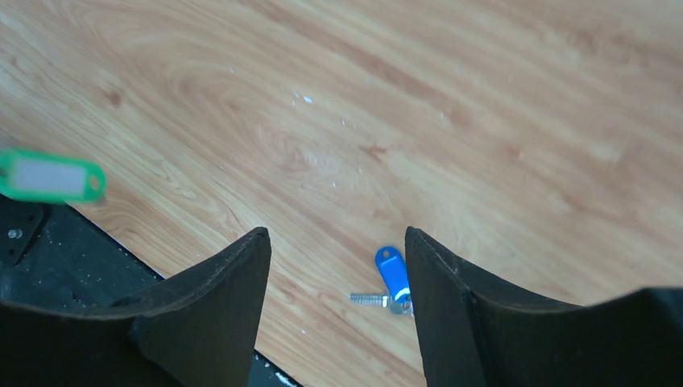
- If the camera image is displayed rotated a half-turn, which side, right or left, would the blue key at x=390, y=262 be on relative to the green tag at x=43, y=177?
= left
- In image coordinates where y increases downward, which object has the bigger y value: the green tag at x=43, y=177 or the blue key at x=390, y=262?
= the blue key
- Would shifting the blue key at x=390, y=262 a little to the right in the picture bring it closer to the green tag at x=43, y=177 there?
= no
